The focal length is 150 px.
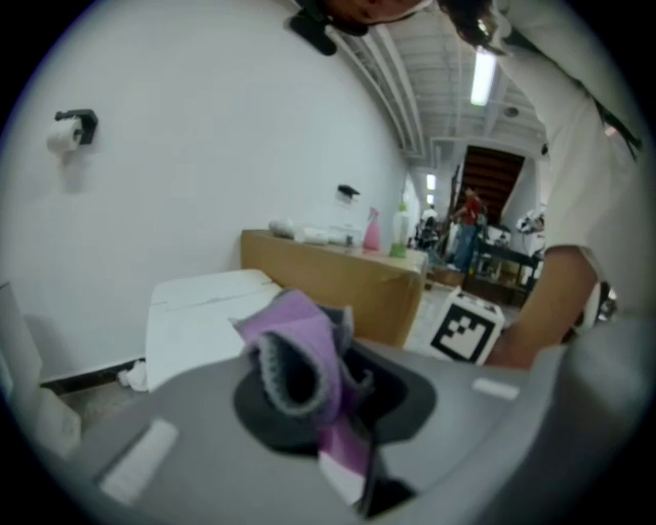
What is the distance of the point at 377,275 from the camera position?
1.126ft

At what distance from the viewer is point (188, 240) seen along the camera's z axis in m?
0.530

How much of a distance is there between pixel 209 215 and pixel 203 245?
13.9 cm

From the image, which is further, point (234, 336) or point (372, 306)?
point (372, 306)

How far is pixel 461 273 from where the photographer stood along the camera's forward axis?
212.2 cm

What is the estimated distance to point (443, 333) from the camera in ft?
0.417

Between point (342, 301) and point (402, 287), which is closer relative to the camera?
point (402, 287)

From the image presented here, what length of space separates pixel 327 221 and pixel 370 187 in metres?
0.993

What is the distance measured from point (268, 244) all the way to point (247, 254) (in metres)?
0.196

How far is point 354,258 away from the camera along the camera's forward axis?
37.8cm

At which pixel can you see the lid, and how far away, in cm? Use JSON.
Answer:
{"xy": [200, 307], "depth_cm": 32.7}

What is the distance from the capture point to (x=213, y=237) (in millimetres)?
625

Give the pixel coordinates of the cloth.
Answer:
(297, 353)

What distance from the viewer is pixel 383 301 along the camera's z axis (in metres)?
0.340

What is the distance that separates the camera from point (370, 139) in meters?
1.578

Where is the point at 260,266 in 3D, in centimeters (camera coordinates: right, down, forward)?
(-29.3, 1.6, 62.6)

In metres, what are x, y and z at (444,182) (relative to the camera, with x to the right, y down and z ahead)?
(3.449, -2.421, 3.709)

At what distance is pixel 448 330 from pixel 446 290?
2743mm

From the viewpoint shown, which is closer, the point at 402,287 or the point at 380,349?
the point at 380,349
